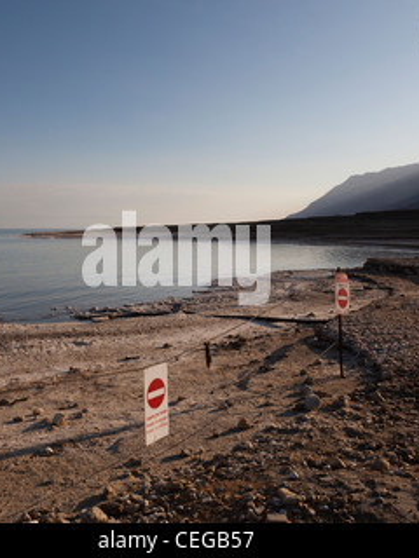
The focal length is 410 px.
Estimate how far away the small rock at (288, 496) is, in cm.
475.8
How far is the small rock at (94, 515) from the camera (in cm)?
472.9
